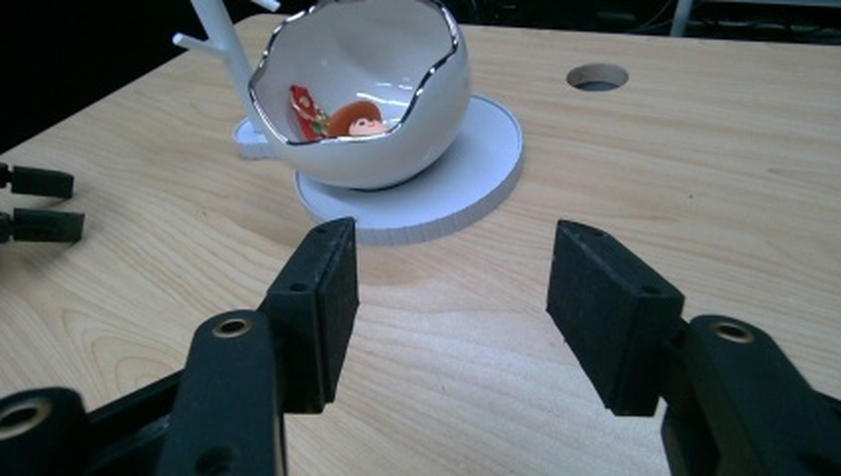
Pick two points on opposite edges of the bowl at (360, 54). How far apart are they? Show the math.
Actual size: about 13.2 cm
Edge pixels: (250, 94), (469, 94)
Size in the image = 469 - 250 = 219 px
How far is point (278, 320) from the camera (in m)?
0.072
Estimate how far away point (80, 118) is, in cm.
50.1
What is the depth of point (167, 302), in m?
0.271
